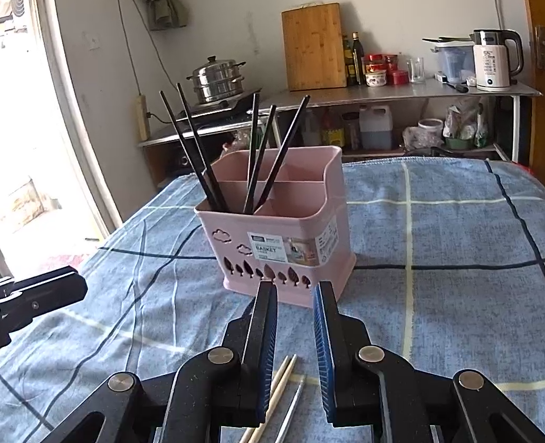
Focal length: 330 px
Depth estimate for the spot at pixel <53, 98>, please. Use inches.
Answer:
I'd say 45.3 inches.
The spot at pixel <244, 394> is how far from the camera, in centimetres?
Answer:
It's roughly 6.9 centimetres from the lens.
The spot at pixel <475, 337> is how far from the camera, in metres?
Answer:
That's 0.229 metres.
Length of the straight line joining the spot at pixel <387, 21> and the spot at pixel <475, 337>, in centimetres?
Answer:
Roughly 153.1 centimetres in a straight line.
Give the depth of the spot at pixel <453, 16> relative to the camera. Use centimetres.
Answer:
It's about 113.2 centimetres away.
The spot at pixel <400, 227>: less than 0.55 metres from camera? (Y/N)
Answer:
Y.
